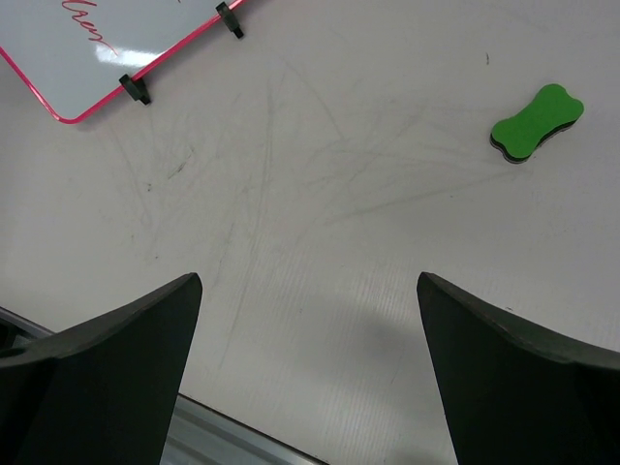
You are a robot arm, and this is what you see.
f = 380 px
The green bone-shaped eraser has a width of 3 cm.
